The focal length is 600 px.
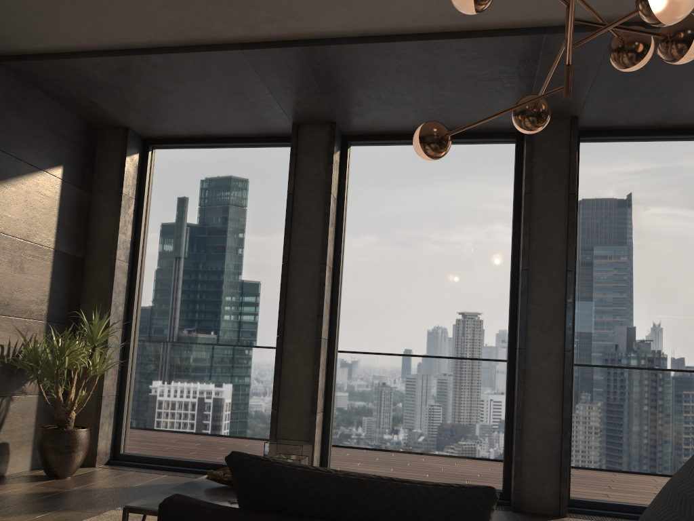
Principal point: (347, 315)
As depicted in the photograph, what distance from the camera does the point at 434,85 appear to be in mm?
4257

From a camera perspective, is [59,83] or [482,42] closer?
[482,42]

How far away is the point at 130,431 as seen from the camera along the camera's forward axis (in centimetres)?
540

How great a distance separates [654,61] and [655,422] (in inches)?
101

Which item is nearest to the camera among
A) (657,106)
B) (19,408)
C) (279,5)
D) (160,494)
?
(160,494)

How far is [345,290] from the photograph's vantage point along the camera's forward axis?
5137mm

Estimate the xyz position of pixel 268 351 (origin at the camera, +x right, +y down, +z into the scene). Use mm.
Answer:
(-682, 316, 5216)

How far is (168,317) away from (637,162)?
418cm

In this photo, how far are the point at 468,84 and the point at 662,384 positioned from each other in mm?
2671

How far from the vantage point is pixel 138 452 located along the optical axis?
5.36 metres

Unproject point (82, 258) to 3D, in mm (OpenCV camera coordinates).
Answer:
(-2361, -505, 5339)

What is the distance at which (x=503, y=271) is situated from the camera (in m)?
4.89

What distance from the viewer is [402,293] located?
16.5 feet

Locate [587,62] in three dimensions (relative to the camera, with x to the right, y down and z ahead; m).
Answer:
(1.53, -1.62, 3.82)

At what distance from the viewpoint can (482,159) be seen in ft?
16.5

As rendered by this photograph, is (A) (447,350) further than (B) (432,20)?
Yes

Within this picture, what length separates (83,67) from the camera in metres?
4.31

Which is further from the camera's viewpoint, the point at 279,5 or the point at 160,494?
the point at 279,5

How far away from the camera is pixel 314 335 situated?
4873 millimetres

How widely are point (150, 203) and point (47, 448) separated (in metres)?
2.36

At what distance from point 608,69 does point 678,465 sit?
2.89 metres

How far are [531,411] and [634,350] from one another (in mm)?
967

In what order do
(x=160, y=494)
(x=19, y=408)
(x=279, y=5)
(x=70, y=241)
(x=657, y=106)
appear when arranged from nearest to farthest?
(x=160, y=494)
(x=279, y=5)
(x=657, y=106)
(x=19, y=408)
(x=70, y=241)
